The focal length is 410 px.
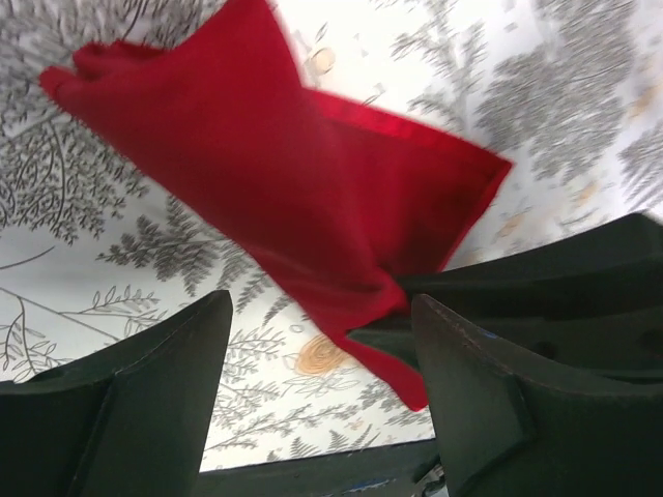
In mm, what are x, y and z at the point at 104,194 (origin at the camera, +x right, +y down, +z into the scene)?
(-68, -18, 126)

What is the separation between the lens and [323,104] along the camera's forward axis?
0.453 ft

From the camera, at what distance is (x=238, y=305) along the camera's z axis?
0.182 m

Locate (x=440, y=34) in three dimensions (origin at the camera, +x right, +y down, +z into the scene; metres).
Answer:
(0.042, -0.078, 0.144)

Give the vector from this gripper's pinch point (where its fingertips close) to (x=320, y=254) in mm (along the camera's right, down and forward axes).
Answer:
(0, -17, 5)

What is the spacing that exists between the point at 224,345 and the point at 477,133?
5.52 inches

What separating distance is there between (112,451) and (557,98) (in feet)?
0.721

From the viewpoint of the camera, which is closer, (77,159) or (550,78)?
(77,159)

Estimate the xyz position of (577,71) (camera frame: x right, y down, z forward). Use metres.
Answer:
(0.118, -0.084, 0.186)

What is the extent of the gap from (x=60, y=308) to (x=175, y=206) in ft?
0.183

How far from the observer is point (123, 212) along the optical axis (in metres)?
0.132

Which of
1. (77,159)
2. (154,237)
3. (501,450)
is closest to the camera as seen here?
(501,450)

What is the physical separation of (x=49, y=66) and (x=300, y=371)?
7.34 inches

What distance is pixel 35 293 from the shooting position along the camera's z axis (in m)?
0.136

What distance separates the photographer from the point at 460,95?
164 mm

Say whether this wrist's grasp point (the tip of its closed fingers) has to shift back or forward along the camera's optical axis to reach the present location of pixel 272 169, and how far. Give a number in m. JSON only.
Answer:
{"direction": "back", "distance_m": 0.021}

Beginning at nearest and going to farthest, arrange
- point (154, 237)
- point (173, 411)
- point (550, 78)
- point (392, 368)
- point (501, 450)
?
1. point (501, 450)
2. point (173, 411)
3. point (154, 237)
4. point (550, 78)
5. point (392, 368)

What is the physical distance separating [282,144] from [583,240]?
0.123 m

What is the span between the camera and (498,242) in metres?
0.247

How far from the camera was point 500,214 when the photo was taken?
22.9 centimetres

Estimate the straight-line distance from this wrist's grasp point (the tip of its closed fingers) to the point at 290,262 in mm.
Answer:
21

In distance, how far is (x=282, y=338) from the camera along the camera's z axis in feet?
0.687

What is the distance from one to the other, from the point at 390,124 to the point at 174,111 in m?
0.081

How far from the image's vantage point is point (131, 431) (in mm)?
74

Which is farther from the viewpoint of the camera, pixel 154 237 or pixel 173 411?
pixel 154 237

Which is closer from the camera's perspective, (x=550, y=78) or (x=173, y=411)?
(x=173, y=411)

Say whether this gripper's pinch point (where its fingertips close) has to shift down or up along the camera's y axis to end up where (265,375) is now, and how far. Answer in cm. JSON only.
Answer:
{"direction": "down", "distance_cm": 5.0}
